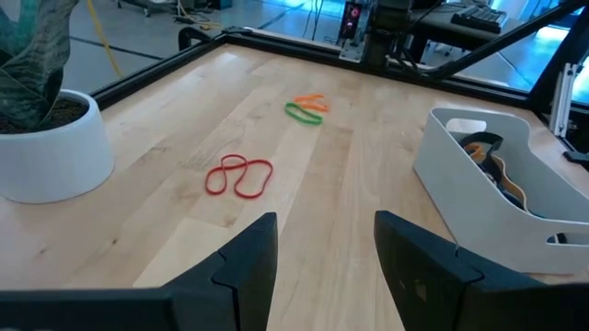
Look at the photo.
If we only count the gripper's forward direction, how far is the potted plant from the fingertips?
Approximately 5.7 in.
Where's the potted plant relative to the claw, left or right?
Left, no doubt.
